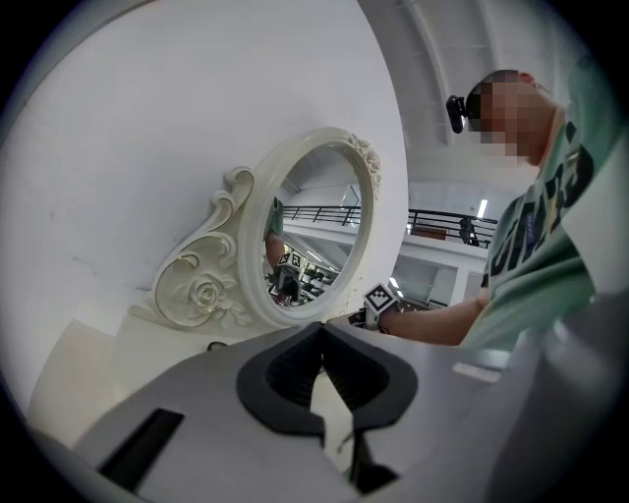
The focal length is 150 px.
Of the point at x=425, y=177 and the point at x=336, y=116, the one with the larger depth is the point at x=425, y=177.
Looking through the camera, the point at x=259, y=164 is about 273 millimeters away.
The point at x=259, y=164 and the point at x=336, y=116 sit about 332 millimeters from each other.
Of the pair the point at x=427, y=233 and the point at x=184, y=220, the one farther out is the point at x=427, y=233.
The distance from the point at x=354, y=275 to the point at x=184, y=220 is 587 millimeters.
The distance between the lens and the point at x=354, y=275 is 614 millimeters.
